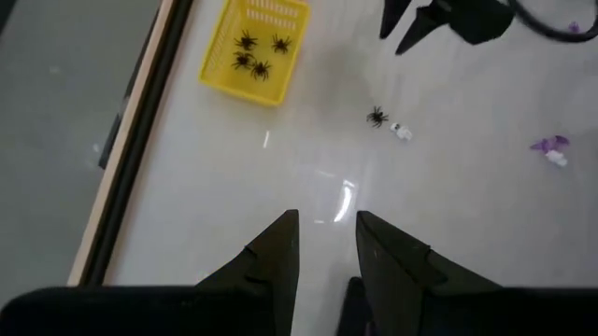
point-to-point distance the yellow basket seen at x=255, y=37–the surface at x=132, y=292 - 46.9 cm
the yellow basket seen at x=255, y=37 z-depth - 45.0 cm
distance from camera to the surface at x=485, y=95 - 47.6 cm
farther item, the surface at x=427, y=293 vs the surface at x=287, y=136 - the surface at x=287, y=136
camera proximity the surface at x=73, y=308 vs the surface at x=290, y=301 - the surface at x=73, y=308
spatial distance the surface at x=287, y=136 to the surface at x=73, y=308 - 41.0 cm
3D dist the surface at x=485, y=95 to the surface at x=427, y=293 - 51.6 cm
the surface at x=491, y=160-the surface at x=132, y=292 closer to camera - the surface at x=132, y=292
